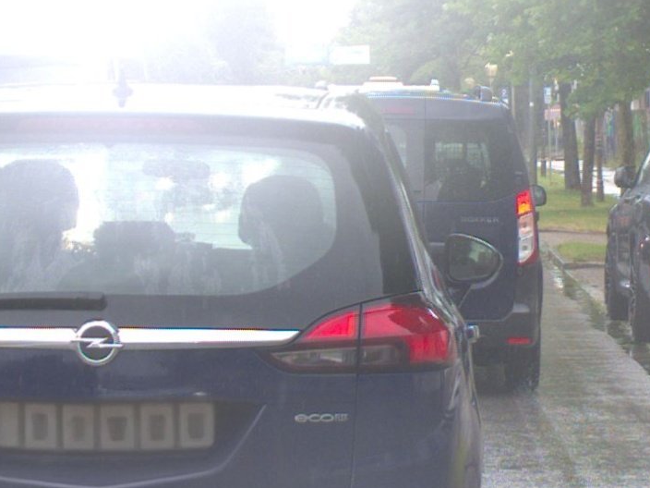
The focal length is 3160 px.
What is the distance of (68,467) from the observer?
23.7 ft

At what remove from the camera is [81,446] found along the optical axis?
727 cm

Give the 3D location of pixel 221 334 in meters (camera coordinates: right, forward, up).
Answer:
(-0.24, 7.24, -0.20)

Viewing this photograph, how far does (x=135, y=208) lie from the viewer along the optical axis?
727 cm

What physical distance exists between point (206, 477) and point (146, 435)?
0.17 meters

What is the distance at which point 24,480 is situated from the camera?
284 inches

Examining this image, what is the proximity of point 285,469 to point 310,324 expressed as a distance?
0.34 metres

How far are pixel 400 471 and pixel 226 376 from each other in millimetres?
451

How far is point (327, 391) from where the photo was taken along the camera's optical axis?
23.6ft

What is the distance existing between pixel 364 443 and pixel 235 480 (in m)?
0.30

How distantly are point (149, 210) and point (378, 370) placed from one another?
64 cm

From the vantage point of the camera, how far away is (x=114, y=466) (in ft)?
23.7

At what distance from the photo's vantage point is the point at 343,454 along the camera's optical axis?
23.7 feet

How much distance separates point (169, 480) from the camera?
7203 millimetres

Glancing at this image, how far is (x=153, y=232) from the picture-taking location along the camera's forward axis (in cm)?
727

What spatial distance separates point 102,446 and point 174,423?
17cm

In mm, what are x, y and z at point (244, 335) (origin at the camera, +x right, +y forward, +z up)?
(-184, 7249, -206)

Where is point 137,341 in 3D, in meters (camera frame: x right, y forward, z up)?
(-0.43, 7.22, -0.22)
